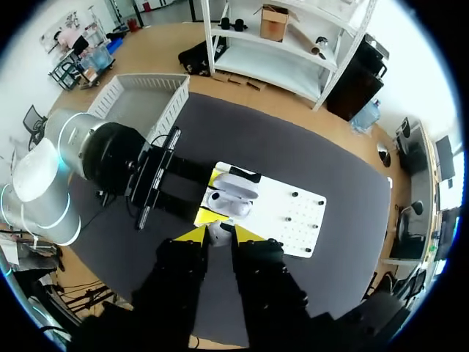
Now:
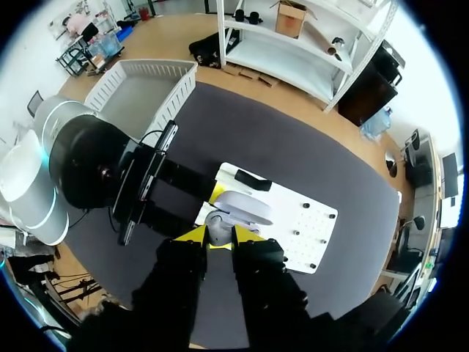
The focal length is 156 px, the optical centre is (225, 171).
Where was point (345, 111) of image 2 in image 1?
[334, 107]
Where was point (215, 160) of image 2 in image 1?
[211, 159]
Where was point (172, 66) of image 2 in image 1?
[167, 79]
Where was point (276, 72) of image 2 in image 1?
[263, 75]
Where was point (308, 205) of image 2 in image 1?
[296, 194]
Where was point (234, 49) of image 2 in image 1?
[221, 56]
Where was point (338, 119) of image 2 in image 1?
[328, 116]
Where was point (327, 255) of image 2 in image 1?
[321, 240]
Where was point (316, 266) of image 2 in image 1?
[311, 250]
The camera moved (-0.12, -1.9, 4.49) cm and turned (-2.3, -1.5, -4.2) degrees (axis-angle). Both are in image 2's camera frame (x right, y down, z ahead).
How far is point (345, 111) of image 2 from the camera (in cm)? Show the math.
Match in image 1: (334, 107)
Lens distortion: too large to triangulate
Depth ≈ 114.5 cm
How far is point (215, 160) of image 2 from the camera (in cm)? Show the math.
Match in image 1: (211, 159)
Lens distortion: small
With the camera's turn undone = (211, 159) rotated by (2.3, 1.5, 4.2) degrees = (216, 152)
Disparity in y = 152 - 160 = -8 px, too small to triangulate
Depth ≈ 32.4 cm
